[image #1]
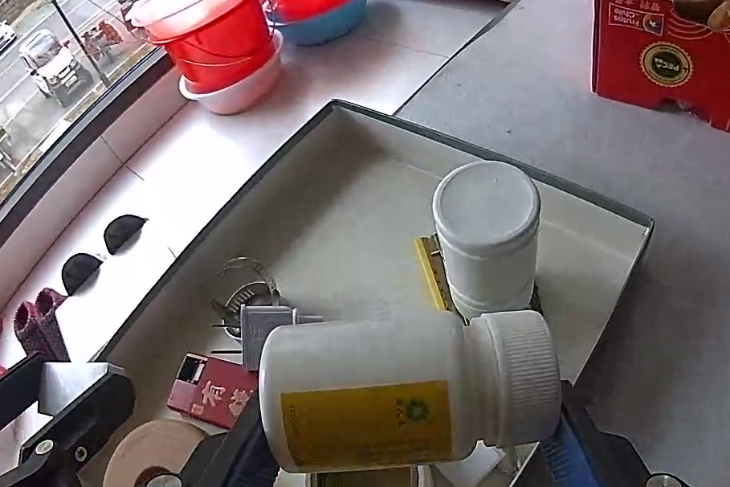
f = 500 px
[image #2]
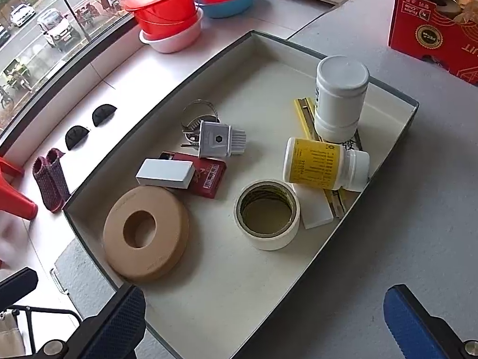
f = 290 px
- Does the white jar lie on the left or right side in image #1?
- right
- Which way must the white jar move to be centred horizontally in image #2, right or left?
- left
